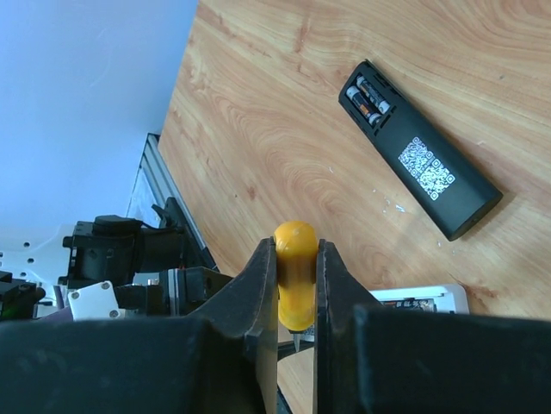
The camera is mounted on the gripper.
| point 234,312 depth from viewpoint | 7.7 centimetres |
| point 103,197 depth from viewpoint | 78.6 centimetres |
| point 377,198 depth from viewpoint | 27.0 centimetres |
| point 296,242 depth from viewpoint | 12.4 centimetres |
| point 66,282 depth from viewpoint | 43.6 centimetres |
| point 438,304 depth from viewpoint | 20.4 centimetres |
